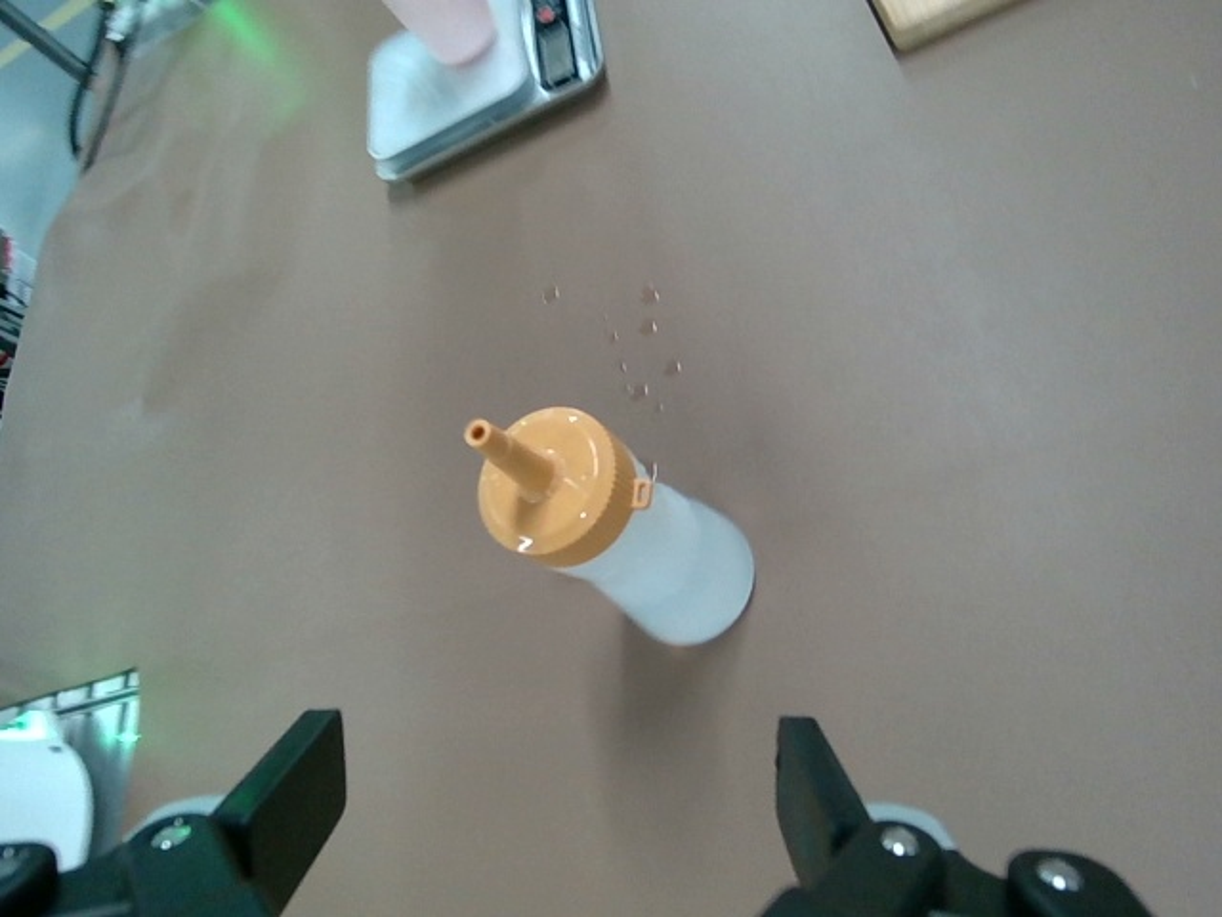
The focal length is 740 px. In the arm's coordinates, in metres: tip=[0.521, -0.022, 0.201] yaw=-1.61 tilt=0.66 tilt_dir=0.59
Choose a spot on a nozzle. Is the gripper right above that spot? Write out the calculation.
Nozzle: at (524, 463)
Spot straight below the gripper: (777, 749)
Offset right in the image ~ -0.031 m
Offset up in the image ~ 0.081 m
Image right, in the arm's axes = (cos(yaw), sin(yaw)) = (cos(-1.61), sin(-1.61)) = (-0.039, -0.999)
Image up, in the arm's axes = (-sin(yaw), cos(yaw)) = (0.999, -0.039)
Move = offset right * image right + offset up * image up = -0.031 * (-0.039, -0.999) + 0.081 * (0.999, -0.039) = (0.082, 0.028) m
Target = tip + move = (0.521, -0.022) + (0.082, 0.028) = (0.603, 0.006) m
Length of the move = sqrt(0.082**2 + 0.028**2) = 0.087 m
Lined up (within 0.02 m)? 0.087 >= 0.02, so no
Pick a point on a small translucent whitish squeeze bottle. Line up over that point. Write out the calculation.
Small translucent whitish squeeze bottle: at (569, 501)
Spot straight below the gripper: (777, 749)
Offset right in the image ~ -0.024 m
Offset up in the image ~ 0.073 m
Image right, in the arm's axes = (cos(yaw), sin(yaw)) = (cos(-1.61), sin(-1.61)) = (-0.039, -0.999)
Image up, in the arm's axes = (-sin(yaw), cos(yaw)) = (0.999, -0.039)
Move = offset right * image right + offset up * image up = -0.024 * (-0.039, -0.999) + 0.073 * (0.999, -0.039) = (0.074, 0.021) m
Target = tip + move = (0.521, -0.022) + (0.074, 0.021) = (0.595, -0.001) m
Length of the move = sqrt(0.074**2 + 0.021**2) = 0.077 m
Lined up before the move (within 0.02 m)? 0.077 >= 0.02, so no
